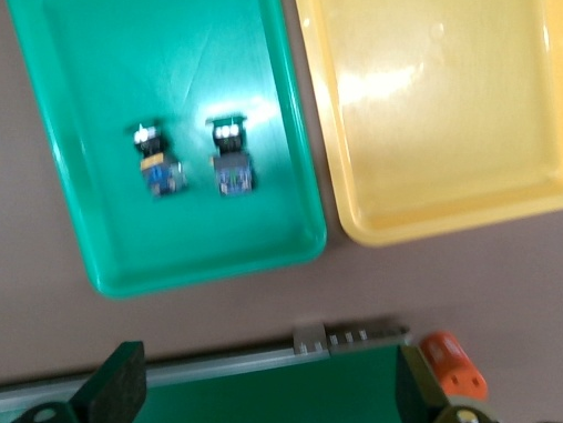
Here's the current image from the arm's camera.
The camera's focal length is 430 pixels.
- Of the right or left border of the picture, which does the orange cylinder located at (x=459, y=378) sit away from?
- left
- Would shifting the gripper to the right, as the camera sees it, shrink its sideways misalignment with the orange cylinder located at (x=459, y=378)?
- yes
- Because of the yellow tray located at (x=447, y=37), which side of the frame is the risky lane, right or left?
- right
